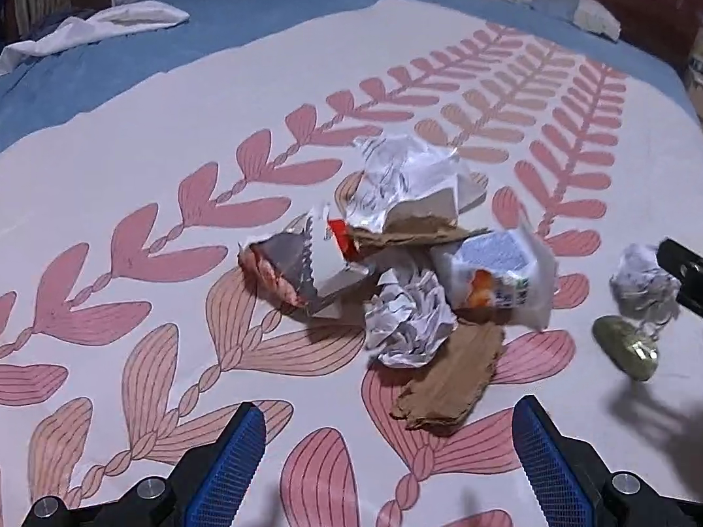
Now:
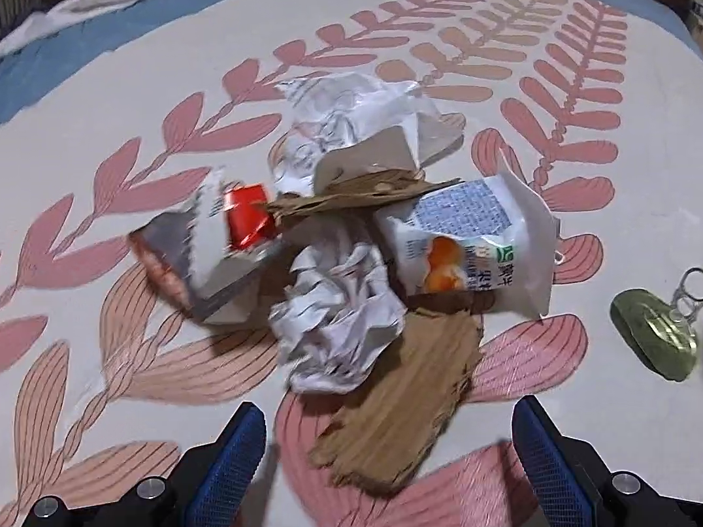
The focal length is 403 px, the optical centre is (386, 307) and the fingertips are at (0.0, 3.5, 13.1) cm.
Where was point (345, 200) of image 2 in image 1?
[421, 239]
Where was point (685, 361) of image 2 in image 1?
[647, 367]
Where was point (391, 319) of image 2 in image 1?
[451, 319]
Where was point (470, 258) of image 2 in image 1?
[499, 286]
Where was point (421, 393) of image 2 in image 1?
[465, 372]
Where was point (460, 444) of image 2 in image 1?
[492, 407]
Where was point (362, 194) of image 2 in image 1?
[430, 236]
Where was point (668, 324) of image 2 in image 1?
[635, 341]
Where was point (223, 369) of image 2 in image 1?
[319, 353]
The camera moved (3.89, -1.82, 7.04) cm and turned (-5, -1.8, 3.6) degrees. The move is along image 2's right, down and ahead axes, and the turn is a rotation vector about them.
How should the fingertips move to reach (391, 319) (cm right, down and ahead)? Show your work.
In image 1: (451, 319)
Lens distortion: small
Without the rotation = (451, 319) rotated by (5, 1.8, -3.6) degrees = (464, 279)
Disparity in x = 464 - 391 = 73 px
Pixels from centre = 464 - 386 = 78 px
Depth = (focal length × move right - pixels from centre × move ahead) / disparity = (403 × 3.89 - 78 × 7.04) / 73 = (1567.67 - 549.12) / 73 = 1018.55 / 73 = 14.0 cm
Right of the camera = (x - centre x) × depth / focal length = (391 - 386) × 14.0 / 403 = 0.2 cm
Down from the camera = (y - centre y) × depth / focal length = (319 - 307) × 14.0 / 403 = 0.4 cm
Offset = (right, down, depth) - fingertips = (0.2, 0.4, 14.0) - (0.0, 3.5, 13.1) = (0.2, -3.1, 0.9) cm
Between the fingers? no
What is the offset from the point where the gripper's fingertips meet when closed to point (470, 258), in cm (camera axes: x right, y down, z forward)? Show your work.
In image 1: (499, 286)
Lens distortion: too large to triangulate
Depth by eye ≈ 15.5 cm
Right of the camera = (x - centre x) × depth / focal length = (470 - 386) × 15.5 / 403 = 3.2 cm
Down from the camera = (y - centre y) × depth / focal length = (258 - 307) × 15.5 / 403 = -1.9 cm
Offset = (right, down, depth) - fingertips = (3.2, -1.9, 15.5) - (0.0, 3.5, 13.1) = (3.2, -5.4, 2.4) cm
Between the fingers? no
